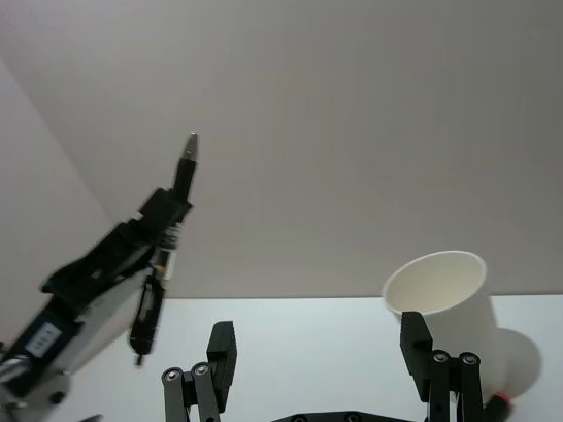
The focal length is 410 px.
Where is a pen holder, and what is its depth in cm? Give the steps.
Pixel: (444, 293)
Endpoints: (410, 262), (503, 348)
Apparent span = √((503 - 410)² + (348 - 262)²) = 127 px
Actual span ≈ 10.9 cm
Depth = focal length × actual span / apparent span = 410 × 10.9 / 127 = 35.2 cm
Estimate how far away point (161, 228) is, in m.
0.247
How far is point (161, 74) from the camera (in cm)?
56.4
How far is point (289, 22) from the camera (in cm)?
42.2
